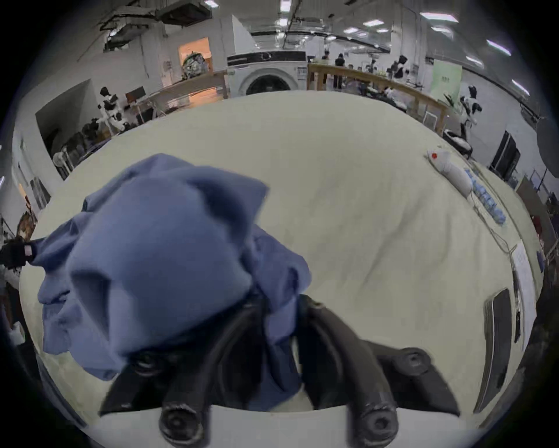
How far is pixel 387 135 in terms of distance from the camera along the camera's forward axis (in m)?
0.282

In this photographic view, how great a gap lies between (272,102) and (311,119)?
0.746 feet

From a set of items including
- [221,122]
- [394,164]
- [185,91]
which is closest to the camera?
[394,164]

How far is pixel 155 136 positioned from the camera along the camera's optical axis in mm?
376

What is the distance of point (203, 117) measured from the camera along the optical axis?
1.354 ft

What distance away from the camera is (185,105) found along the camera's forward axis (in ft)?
4.489

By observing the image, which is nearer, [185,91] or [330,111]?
[330,111]

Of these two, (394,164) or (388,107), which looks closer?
(394,164)

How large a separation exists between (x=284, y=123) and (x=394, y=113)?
0.536 m

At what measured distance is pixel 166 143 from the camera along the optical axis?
30.5 cm

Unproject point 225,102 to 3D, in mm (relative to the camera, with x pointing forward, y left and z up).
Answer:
(543, 225, 500)

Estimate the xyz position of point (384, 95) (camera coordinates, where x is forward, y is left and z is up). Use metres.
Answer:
(2.505, -2.378, 2.909)

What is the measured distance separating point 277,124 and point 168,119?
1.912 feet

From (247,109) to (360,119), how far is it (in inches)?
12.67

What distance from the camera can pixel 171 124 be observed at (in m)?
0.436

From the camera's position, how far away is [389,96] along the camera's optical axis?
8.019 ft

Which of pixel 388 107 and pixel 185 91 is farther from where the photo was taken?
pixel 185 91

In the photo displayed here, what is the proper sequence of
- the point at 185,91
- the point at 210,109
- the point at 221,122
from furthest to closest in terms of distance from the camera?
the point at 185,91
the point at 210,109
the point at 221,122

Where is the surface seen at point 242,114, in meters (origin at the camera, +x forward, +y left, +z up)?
(0.379, 0.100, 0.297)

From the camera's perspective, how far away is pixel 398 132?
0.305m

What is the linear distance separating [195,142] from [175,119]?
1.358ft

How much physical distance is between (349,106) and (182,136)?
0.522 meters

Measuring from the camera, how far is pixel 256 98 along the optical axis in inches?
20.98
